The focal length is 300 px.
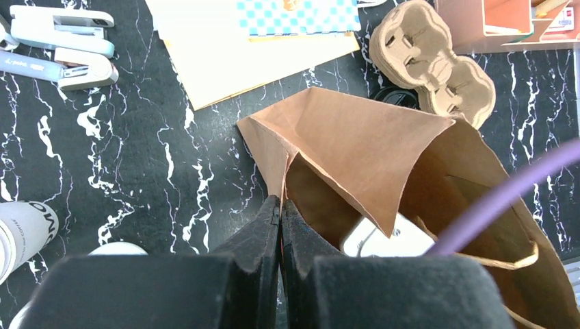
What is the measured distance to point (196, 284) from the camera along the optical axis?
3.1 cm

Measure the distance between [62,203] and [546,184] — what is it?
814mm

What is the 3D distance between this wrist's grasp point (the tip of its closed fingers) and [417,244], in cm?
9.0

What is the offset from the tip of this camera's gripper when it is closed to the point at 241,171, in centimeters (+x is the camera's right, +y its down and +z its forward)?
(-6.0, -1.1, 28.2)

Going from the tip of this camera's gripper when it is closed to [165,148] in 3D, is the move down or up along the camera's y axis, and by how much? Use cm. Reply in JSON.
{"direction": "up", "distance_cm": 4.4}

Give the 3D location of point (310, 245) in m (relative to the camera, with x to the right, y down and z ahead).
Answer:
(0.007, 0.022, 0.084)

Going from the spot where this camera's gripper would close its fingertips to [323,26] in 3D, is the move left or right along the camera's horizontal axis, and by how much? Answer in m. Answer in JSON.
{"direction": "right", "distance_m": 0.057}

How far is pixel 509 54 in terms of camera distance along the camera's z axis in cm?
52.7

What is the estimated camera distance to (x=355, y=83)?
0.464m

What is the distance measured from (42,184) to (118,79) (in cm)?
16.6

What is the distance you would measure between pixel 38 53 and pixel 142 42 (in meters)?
0.123

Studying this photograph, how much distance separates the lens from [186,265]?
33 millimetres

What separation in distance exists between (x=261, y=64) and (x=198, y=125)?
0.126 m

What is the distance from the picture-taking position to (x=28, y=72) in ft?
1.168

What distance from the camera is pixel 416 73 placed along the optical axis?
1.417 ft

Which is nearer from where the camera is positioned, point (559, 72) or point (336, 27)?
point (336, 27)

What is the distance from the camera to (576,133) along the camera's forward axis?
0.571 metres

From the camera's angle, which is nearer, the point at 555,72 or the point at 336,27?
the point at 336,27

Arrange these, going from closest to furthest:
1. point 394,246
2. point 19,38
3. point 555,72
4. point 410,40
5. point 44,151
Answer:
1. point 394,246
2. point 19,38
3. point 44,151
4. point 410,40
5. point 555,72

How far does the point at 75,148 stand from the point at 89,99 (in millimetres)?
66

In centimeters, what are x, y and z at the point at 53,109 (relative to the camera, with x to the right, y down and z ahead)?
(-29.5, -7.4, 37.3)

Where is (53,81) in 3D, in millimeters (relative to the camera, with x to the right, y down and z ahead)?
(-288, -107, 364)

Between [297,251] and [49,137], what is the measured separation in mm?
428

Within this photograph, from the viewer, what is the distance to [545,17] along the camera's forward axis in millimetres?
468

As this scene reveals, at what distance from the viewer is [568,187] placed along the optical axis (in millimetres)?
574

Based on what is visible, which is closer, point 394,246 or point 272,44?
point 394,246

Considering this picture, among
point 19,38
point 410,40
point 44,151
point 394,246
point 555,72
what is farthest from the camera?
point 555,72
